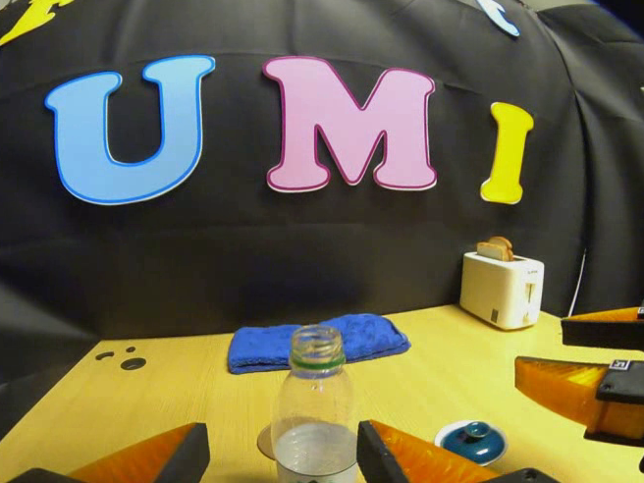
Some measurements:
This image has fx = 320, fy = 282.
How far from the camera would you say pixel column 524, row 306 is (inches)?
23.7 inches
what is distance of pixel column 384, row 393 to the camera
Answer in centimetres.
39.7 centimetres
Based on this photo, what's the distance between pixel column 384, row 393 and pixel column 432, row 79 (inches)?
28.0 inches
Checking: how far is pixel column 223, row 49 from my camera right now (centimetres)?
47.2 centimetres
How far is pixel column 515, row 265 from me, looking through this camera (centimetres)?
62.6 centimetres
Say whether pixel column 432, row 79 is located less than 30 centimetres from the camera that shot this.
no
